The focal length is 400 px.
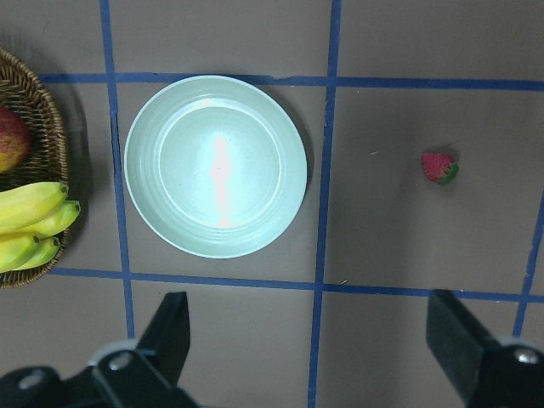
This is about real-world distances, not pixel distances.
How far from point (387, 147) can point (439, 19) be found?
13.4cm

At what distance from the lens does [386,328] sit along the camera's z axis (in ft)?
1.594

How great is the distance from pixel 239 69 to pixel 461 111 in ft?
0.774

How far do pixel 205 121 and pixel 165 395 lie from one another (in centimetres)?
37.4

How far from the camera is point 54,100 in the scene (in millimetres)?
442

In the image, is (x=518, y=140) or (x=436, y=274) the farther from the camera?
(x=436, y=274)

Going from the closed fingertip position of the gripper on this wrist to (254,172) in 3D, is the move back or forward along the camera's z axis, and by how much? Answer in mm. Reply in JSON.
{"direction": "forward", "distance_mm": 279}

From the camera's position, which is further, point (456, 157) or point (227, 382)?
point (227, 382)

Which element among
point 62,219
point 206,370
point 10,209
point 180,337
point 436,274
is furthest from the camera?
point 206,370

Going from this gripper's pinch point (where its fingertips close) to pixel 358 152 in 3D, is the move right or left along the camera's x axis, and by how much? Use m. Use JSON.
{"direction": "right", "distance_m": 0.075}

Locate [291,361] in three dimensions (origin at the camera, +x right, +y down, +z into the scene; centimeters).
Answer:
(1.7, 20.4, 50.9)

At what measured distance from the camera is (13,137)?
0.404 meters

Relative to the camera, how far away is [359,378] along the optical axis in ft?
1.666

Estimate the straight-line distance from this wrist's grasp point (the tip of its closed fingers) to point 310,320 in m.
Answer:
0.350

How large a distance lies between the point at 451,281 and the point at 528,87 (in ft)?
0.735

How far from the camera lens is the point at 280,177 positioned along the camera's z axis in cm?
43.5

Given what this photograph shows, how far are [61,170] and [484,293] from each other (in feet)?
1.622

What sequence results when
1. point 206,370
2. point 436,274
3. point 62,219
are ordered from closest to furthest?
point 62,219, point 436,274, point 206,370

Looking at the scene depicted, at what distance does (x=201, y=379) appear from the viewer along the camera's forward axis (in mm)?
528

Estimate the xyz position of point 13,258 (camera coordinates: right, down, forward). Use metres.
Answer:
(-0.268, 0.057, 0.399)

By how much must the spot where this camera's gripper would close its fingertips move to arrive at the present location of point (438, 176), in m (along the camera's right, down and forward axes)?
(0.150, -0.065, 0.244)

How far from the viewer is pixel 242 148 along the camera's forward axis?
1.420ft

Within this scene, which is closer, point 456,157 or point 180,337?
point 180,337

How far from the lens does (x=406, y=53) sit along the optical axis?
15.80 inches

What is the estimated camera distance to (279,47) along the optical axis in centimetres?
40.9

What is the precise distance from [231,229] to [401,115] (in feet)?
0.735

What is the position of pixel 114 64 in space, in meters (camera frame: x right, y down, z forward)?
(-0.177, -0.149, 0.427)
